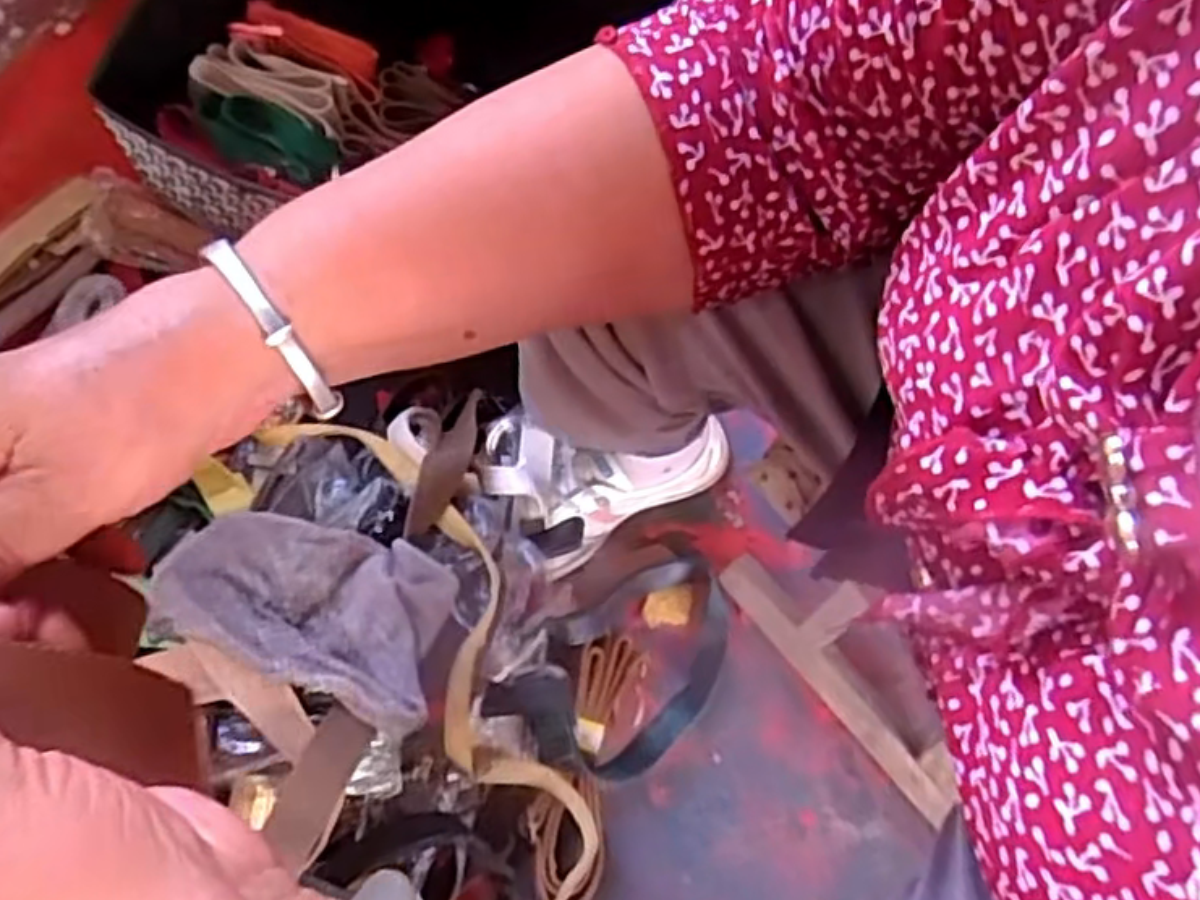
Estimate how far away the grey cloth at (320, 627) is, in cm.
62.4
